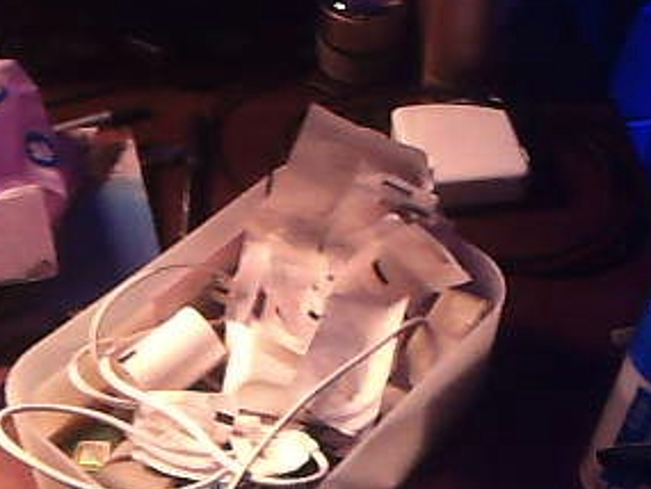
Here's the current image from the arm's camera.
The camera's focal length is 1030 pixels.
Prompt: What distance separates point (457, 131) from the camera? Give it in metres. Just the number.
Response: 0.688

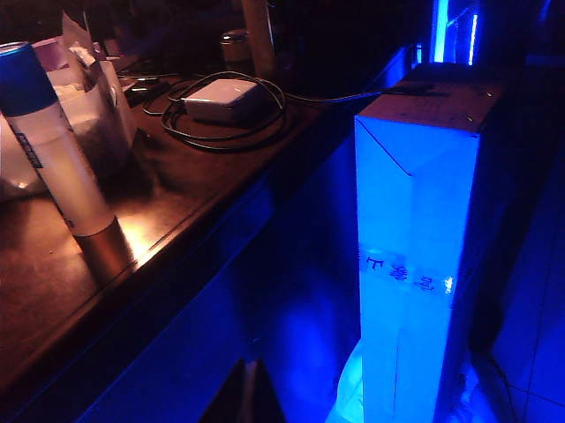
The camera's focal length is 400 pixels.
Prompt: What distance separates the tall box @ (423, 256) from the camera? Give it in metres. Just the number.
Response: 0.432

